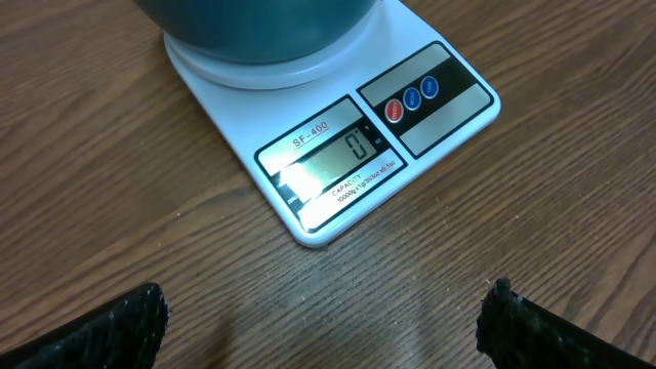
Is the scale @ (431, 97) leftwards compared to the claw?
Nope.

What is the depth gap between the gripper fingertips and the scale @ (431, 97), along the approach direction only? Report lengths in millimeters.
Close to 133 millimeters.

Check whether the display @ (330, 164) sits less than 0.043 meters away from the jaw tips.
Nope.

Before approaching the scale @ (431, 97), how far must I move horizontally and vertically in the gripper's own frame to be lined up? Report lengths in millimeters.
It's 62 millimeters to the right and 31 millimeters up in the gripper's frame.

